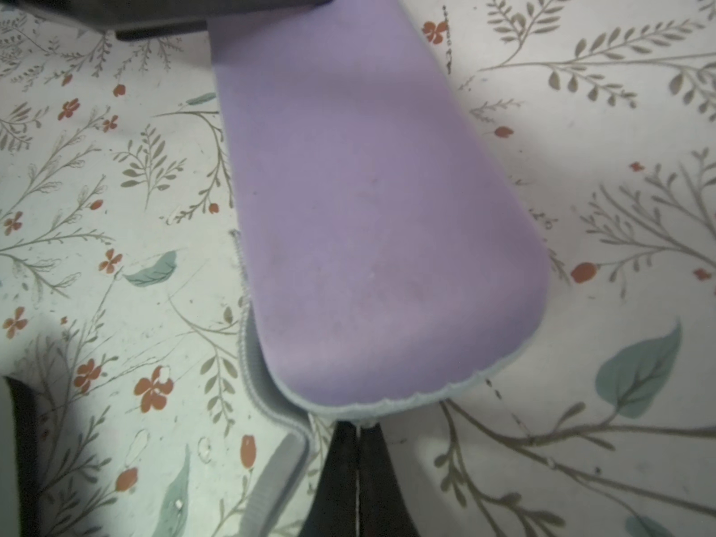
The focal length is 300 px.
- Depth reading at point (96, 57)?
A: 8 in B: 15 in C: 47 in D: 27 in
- A: 8 in
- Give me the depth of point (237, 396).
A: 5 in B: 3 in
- A: 5 in
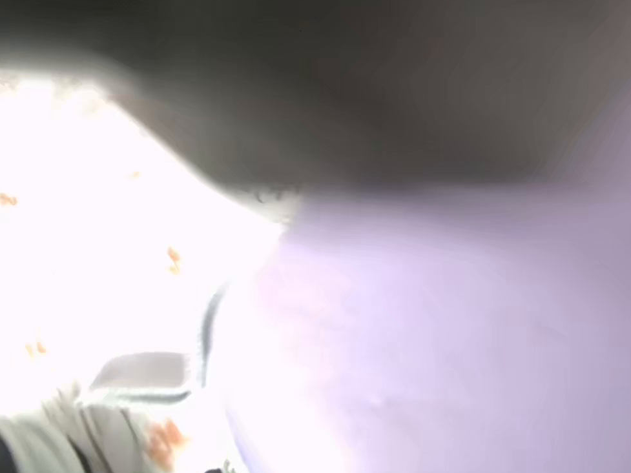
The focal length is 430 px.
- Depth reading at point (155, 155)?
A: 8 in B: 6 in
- B: 6 in
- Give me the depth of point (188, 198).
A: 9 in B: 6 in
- B: 6 in
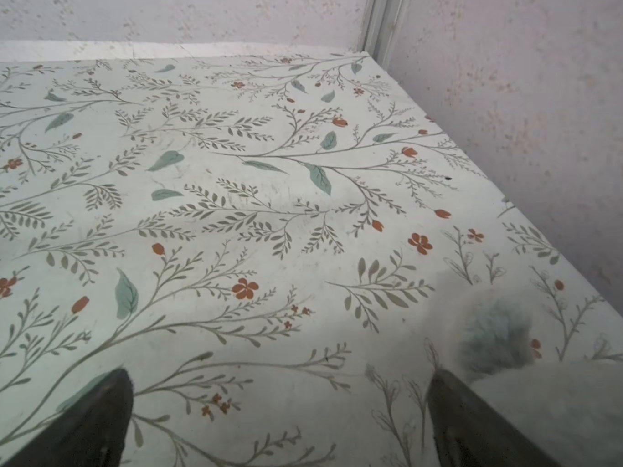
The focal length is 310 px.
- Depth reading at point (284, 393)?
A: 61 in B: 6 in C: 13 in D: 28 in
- B: 6 in
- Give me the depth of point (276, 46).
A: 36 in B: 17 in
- B: 17 in
